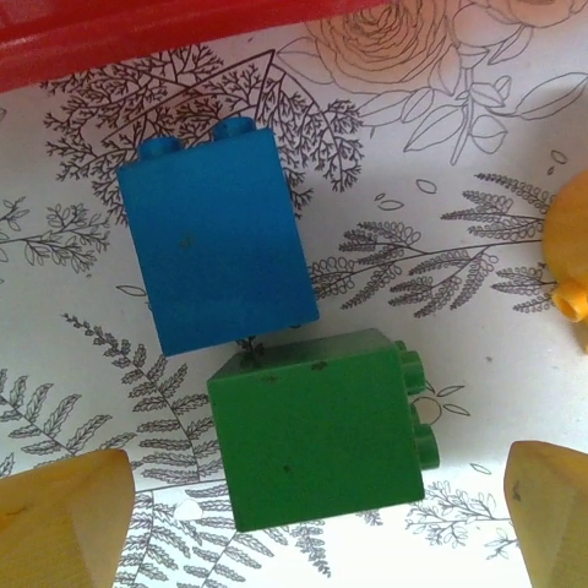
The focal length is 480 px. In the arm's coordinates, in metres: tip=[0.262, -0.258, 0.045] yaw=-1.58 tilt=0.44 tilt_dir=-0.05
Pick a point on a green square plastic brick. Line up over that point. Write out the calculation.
Green square plastic brick: pixel (317, 429)
Spot straight below the gripper: (318, 469)
Error right in the image ~ 0.000 m
Error up in the image ~ 0.008 m
Image right, in the arm's axes = (cos(yaw), sin(yaw)) = (cos(-1.58), sin(-1.58)) = (-0.009, -1.000)
Image up, in the arm's axes = (-sin(yaw), cos(yaw)) = (1.000, -0.009)
Move = error right * image right + error up * image up = 0.000 * (-0.009, -1.000) + 0.008 * (1.000, -0.009) = (0.008, 0.000) m
Goal = tip + move = (0.262, -0.258) + (0.008, 0.000) = (0.270, -0.258) m
Length of the move = sqrt(0.008**2 + 0.000**2) = 0.008 m
Lined up already (within 0.02 m)? 0.008 < 0.02, so yes
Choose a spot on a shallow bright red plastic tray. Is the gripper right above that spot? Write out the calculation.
Shallow bright red plastic tray: pixel (97, 49)
Spot straight below the gripper: (318, 469)
Error right in the image ~ -0.042 m
Error up in the image ~ 0.084 m
Image right, in the arm's axes = (cos(yaw), sin(yaw)) = (cos(-1.58), sin(-1.58)) = (-0.009, -1.000)
Image up, in the arm's axes = (-sin(yaw), cos(yaw)) = (1.000, -0.009)
Move = error right * image right + error up * image up = -0.042 * (-0.009, -1.000) + 0.084 * (1.000, -0.009) = (0.084, 0.041) m
Goal = tip + move = (0.262, -0.258) + (0.084, 0.041) = (0.346, -0.217) m
Length of the move = sqrt(0.084**2 + 0.041**2) = 0.093 m
Lined up (within 0.02 m)? 0.093 >= 0.02, so no
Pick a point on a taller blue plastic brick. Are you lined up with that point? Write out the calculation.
Taller blue plastic brick: pixel (219, 239)
Spot straight below the gripper: (318, 469)
Error right in the image ~ -0.018 m
Error up in the image ~ 0.045 m
Image right, in the arm's axes = (cos(yaw), sin(yaw)) = (cos(-1.58), sin(-1.58)) = (-0.009, -1.000)
Image up, in the arm's axes = (-sin(yaw), cos(yaw)) = (1.000, -0.009)
Move = error right * image right + error up * image up = -0.018 * (-0.009, -1.000) + 0.045 * (1.000, -0.009) = (0.045, 0.018) m
Goal = tip + move = (0.262, -0.258) + (0.045, 0.018) = (0.307, -0.240) m
Length of the move = sqrt(0.045**2 + 0.018**2) = 0.048 m
Lined up (within 0.02 m)? 0.048 >= 0.02, so no
